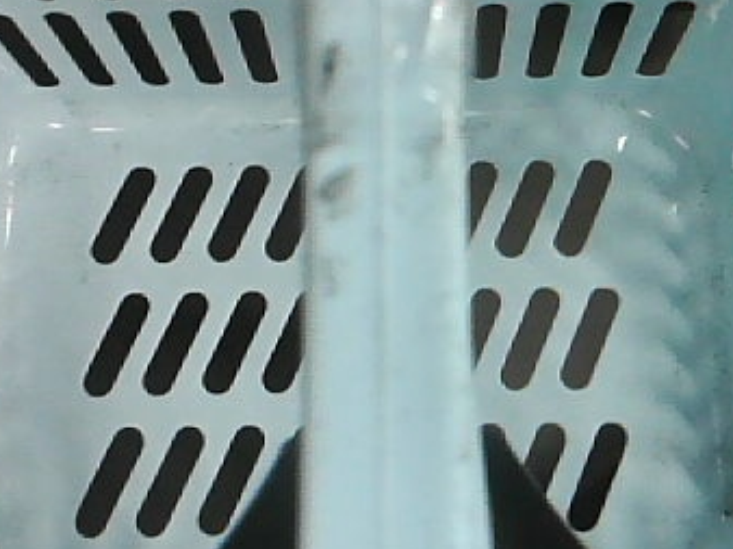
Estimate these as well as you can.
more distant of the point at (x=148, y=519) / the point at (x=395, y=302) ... The point at (x=148, y=519)
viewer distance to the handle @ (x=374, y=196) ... 9 cm
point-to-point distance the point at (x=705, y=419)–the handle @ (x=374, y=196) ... 26 cm
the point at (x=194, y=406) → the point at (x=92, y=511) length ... 4 cm
